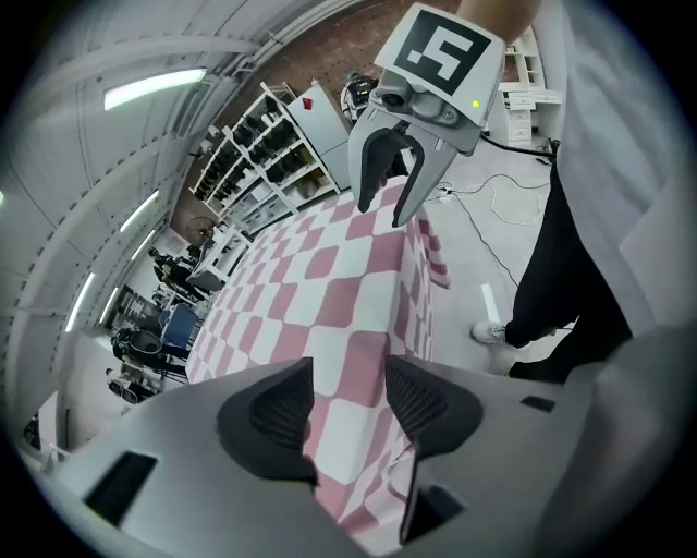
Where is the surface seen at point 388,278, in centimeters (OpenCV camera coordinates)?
(5.7, 0.1, 23.4)

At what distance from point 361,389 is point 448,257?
112.8 cm

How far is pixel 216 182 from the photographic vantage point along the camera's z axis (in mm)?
2516

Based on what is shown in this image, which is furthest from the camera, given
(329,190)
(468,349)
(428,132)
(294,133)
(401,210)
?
(329,190)

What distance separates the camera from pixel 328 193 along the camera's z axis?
276.2 centimetres

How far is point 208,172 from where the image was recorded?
230.3cm

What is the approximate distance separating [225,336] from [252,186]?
3.389 m

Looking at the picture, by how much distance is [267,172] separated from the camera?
7.632 ft

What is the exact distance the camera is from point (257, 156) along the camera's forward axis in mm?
2081

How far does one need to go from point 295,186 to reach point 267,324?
2.988 metres

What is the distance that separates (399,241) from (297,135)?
105.01 inches

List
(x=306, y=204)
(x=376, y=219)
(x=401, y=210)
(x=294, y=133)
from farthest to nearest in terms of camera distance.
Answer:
1. (x=306, y=204)
2. (x=294, y=133)
3. (x=376, y=219)
4. (x=401, y=210)

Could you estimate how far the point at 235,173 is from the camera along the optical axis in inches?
92.94

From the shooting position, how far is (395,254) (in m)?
0.254

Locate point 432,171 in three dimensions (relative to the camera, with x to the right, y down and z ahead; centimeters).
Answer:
(7.3, -9.2, 11.9)

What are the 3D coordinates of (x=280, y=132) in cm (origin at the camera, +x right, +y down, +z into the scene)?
(-96.7, -205.7, 177.8)

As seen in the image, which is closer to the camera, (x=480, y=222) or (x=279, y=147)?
(x=480, y=222)

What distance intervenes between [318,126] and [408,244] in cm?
245.8

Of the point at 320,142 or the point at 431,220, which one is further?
the point at 320,142

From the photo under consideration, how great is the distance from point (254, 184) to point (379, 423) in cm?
366.8

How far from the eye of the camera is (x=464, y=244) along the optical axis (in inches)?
39.60

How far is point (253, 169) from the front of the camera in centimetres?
228.0

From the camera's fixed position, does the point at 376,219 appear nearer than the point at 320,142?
Yes
